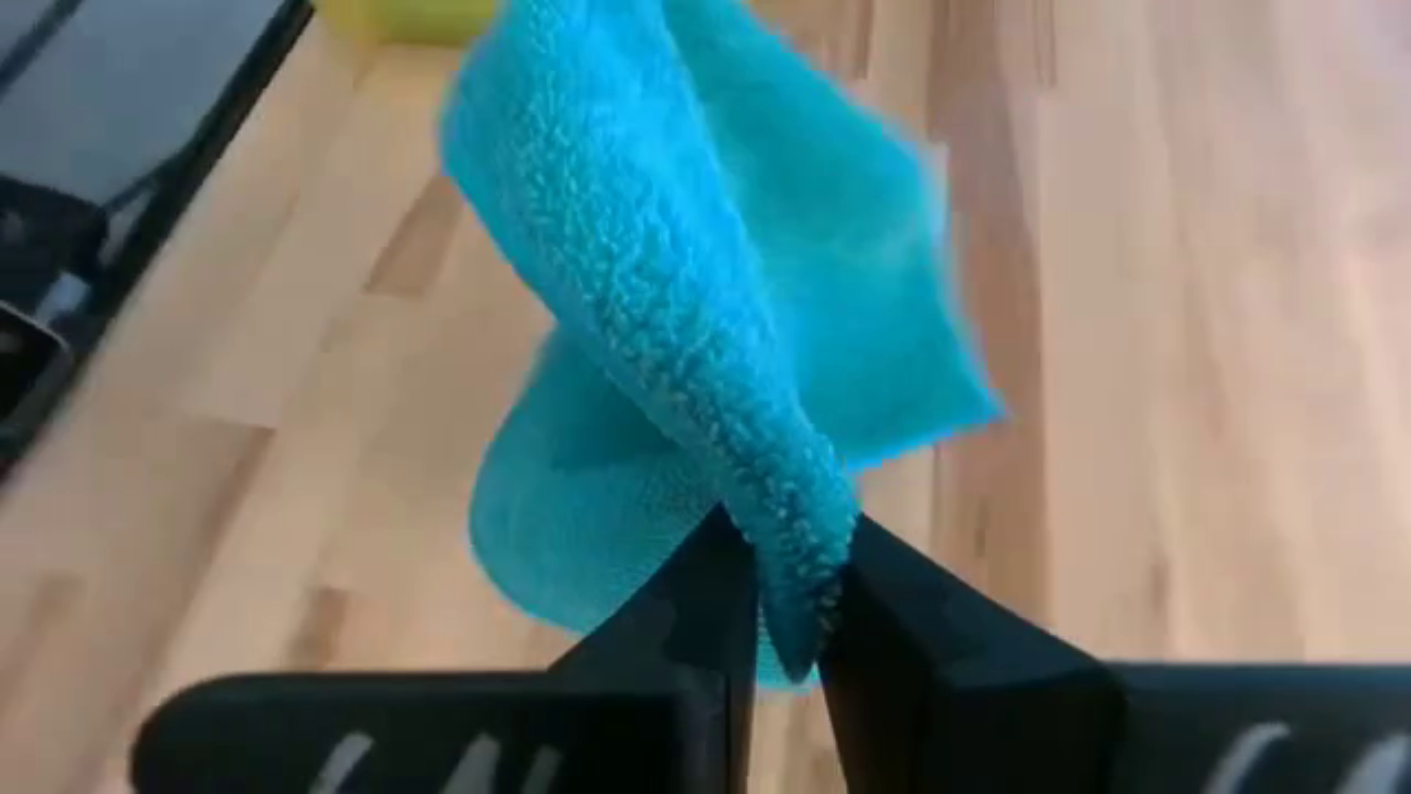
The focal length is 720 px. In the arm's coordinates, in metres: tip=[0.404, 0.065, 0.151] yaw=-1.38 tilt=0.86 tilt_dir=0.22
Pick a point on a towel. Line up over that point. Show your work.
Towel: pixel (777, 512)
Going straight down, the gripper lands at: (781, 521)
Error right in the picture ≈ -0.002 m
Error up in the picture ≈ -0.007 m
Picture right, in the arm's axes = (cos(yaw), sin(yaw)) = (cos(-1.38), sin(-1.38)) = (0.190, -0.982)
Picture up, in the arm's axes = (-sin(yaw), cos(yaw)) = (0.982, 0.190)
Move = error right * picture right + error up * picture up = -0.002 * (0.190, -0.982) + (-0.007) * (0.982, 0.190) = (-0.007, 0.001) m
Target = tip + move = (0.404, 0.065) + (-0.007, 0.001) = (0.397, 0.066) m
Length of the move = sqrt((-0.007)^2 + 0.001^2) = 0.007 m
Already lined up (within 0.02 m)? 0.007 < 0.02, so yes
